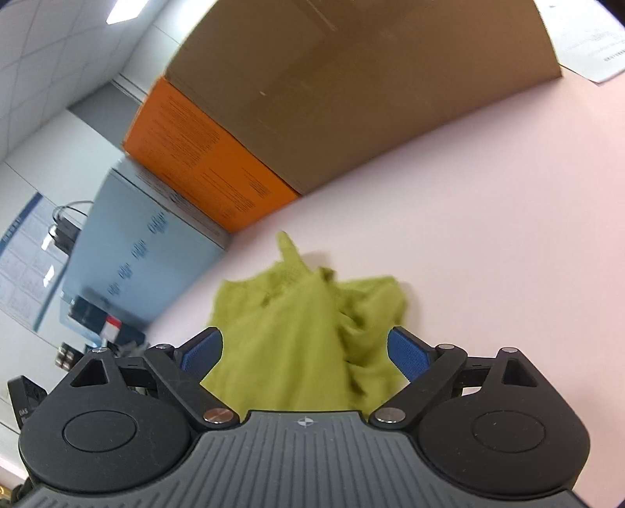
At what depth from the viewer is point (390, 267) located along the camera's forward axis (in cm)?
23.5

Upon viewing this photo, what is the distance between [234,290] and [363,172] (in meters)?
0.219

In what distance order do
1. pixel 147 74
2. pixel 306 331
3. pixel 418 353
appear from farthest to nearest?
pixel 147 74
pixel 306 331
pixel 418 353

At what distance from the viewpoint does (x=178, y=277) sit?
1.837 feet

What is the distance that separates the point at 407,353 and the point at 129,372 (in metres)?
0.102

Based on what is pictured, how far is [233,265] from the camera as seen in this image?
0.470 meters

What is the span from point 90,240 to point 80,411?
1.916 feet

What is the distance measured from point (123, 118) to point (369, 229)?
4072 millimetres

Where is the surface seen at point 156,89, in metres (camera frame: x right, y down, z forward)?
(-0.195, -0.230, 0.300)

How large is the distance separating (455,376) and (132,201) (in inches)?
20.17

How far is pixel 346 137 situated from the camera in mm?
322

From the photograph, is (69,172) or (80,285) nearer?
(80,285)

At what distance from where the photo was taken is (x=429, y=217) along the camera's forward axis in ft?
0.756

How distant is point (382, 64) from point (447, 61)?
0.068 meters

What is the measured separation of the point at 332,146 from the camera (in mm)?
337

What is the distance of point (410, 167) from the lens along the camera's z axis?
0.282 meters

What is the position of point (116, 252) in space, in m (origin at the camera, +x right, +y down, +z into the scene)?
(-0.377, -0.021, 0.502)

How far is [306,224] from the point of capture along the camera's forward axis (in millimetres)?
374

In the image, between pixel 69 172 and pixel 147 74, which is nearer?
pixel 69 172

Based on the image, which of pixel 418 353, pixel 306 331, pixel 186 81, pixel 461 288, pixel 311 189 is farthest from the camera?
pixel 311 189

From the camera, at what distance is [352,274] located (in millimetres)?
264

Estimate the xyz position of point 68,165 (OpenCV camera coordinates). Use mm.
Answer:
(-2540, -1045, 2257)

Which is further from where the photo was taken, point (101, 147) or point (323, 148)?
point (101, 147)
